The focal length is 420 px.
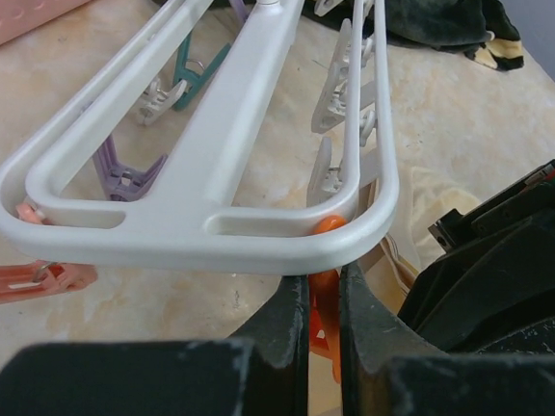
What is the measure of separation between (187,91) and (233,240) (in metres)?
0.229

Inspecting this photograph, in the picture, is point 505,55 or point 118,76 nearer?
point 118,76

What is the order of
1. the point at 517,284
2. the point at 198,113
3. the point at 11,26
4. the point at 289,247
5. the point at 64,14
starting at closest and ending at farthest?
the point at 289,247, the point at 517,284, the point at 198,113, the point at 11,26, the point at 64,14

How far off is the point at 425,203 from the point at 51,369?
349 millimetres

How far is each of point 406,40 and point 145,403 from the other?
1.651 feet

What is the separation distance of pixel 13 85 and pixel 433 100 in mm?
372

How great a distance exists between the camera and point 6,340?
0.719ft

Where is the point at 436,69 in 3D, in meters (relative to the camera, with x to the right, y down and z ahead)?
(0.184, -0.161, 0.466)

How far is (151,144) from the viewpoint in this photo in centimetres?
29.2

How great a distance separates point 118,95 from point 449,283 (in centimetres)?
15.3

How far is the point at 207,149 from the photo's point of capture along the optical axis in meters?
0.141

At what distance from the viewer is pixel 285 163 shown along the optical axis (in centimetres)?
32.9

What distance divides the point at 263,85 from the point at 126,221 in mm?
86

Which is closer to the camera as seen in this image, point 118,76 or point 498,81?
point 118,76

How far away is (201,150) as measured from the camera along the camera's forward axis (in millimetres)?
141

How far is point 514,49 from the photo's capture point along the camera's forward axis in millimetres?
527

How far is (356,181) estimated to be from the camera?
0.431 ft

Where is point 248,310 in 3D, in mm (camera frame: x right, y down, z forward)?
(-18, 66, 269)

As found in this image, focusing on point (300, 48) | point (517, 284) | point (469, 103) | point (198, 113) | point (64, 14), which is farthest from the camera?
point (469, 103)

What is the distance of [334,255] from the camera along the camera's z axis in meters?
0.116

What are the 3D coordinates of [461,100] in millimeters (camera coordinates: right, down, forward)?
(213, -125, 461)

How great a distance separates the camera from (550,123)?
20.61 inches

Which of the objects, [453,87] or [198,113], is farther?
[453,87]
